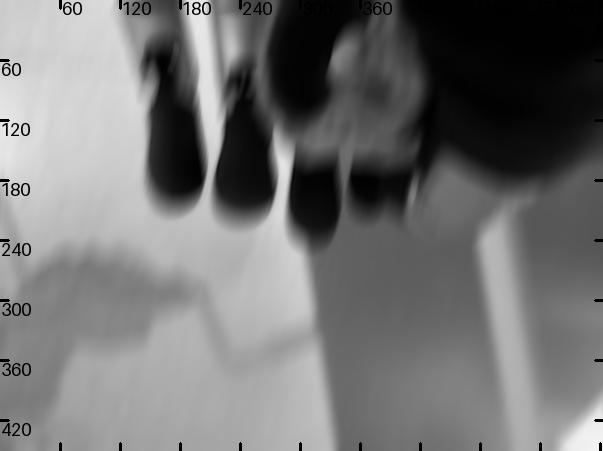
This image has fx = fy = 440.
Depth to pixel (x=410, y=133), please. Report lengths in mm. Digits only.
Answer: 86
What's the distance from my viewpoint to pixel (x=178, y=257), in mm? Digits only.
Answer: 411
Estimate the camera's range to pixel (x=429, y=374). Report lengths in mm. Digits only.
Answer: 554
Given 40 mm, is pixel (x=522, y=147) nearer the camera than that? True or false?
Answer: False
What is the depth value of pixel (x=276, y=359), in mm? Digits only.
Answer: 451
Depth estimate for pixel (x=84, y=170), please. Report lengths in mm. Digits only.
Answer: 380
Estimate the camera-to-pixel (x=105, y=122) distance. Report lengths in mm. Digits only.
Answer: 393
